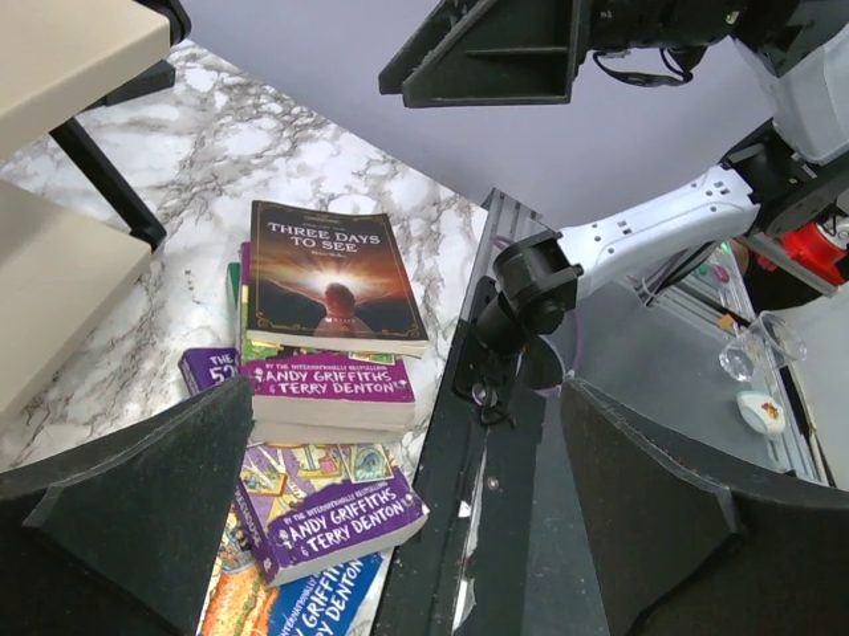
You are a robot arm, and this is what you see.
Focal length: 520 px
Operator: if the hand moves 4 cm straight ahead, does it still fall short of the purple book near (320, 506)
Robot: yes
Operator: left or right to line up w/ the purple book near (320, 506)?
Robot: left
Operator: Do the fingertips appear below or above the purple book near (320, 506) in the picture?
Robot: above
